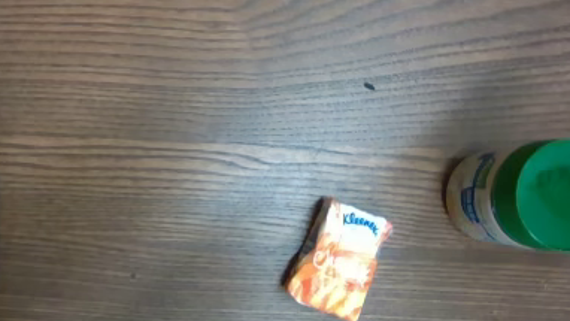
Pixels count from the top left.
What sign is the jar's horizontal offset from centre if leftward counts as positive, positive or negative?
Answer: negative
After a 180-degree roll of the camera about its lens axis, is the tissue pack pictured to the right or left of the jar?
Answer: right
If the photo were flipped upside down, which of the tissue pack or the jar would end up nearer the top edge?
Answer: the tissue pack
